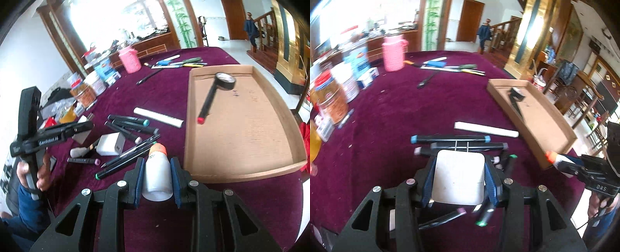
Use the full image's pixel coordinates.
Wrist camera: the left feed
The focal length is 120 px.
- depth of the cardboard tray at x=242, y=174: 130 millimetres
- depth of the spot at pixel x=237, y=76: 263 millimetres
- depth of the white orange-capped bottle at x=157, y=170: 101 millimetres
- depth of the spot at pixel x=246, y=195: 112 millimetres
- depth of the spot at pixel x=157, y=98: 332 millimetres
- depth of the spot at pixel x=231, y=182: 135 millimetres
